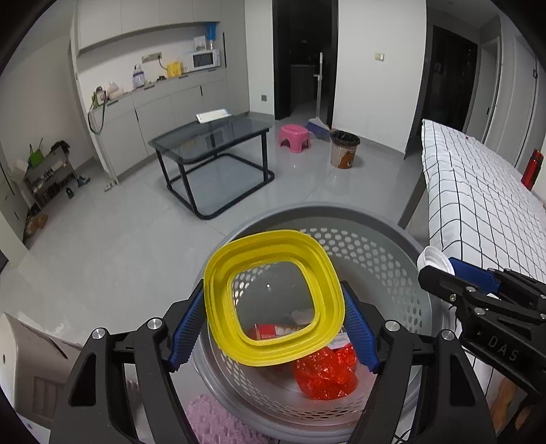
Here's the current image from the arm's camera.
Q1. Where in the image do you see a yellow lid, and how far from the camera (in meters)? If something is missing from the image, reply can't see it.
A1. 273,302, 0.32 m

